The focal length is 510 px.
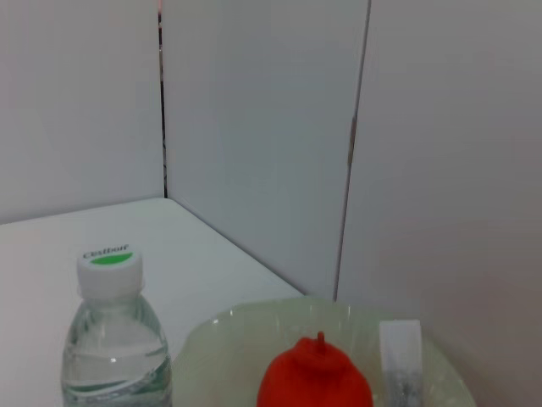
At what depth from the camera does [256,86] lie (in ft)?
1.91

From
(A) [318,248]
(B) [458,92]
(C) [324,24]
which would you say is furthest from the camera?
(A) [318,248]

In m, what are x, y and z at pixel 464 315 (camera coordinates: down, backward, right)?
(0.089, -0.414, 0.150)

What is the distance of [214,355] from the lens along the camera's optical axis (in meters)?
0.42

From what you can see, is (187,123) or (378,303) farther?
(187,123)

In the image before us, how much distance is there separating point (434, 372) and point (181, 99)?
1.676ft

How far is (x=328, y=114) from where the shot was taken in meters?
0.50

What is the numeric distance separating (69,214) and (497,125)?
60.8 centimetres

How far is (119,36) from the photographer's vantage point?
0.72 m

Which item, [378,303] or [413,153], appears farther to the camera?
[378,303]

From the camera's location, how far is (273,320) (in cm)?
45.2

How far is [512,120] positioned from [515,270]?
107 millimetres

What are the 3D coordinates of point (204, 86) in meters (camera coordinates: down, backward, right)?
(-0.156, -0.675, -0.095)

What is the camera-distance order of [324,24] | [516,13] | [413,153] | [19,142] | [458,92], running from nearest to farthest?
[516,13], [458,92], [413,153], [324,24], [19,142]

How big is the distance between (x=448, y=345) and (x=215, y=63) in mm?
423

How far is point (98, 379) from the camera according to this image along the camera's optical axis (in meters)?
0.27

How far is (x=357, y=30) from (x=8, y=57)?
18.07 inches

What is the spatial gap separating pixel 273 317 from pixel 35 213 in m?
0.46

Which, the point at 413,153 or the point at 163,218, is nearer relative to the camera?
the point at 413,153

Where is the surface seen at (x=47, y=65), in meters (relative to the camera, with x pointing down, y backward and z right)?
(-0.183, -0.681, -0.301)

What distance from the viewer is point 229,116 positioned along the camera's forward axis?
0.64 meters

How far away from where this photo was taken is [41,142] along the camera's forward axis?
0.71 m

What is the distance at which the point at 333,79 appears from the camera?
0.48 metres
